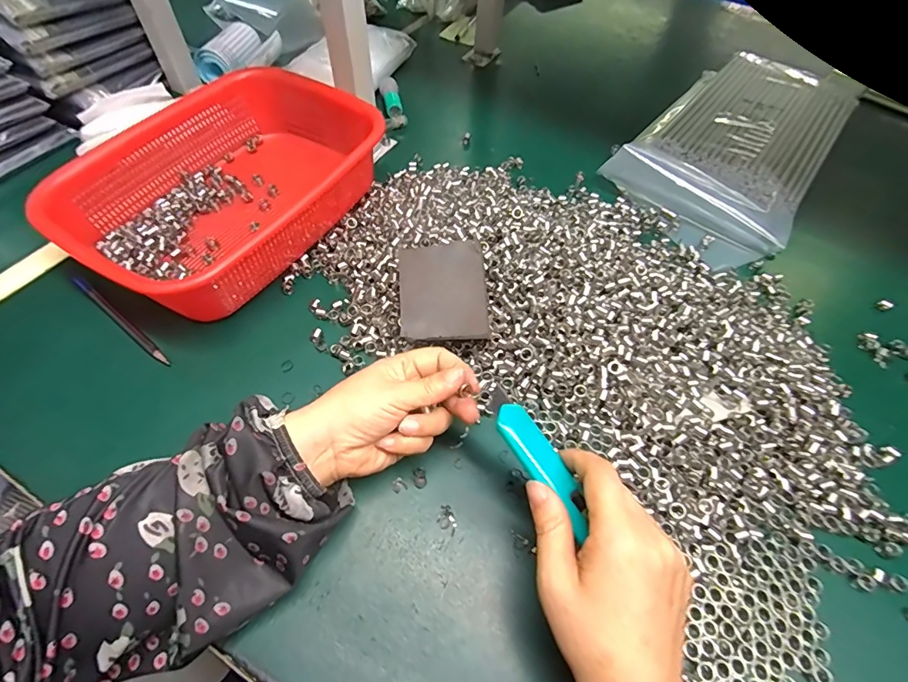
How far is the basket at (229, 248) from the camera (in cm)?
43.8
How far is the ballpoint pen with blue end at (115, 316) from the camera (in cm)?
38.5
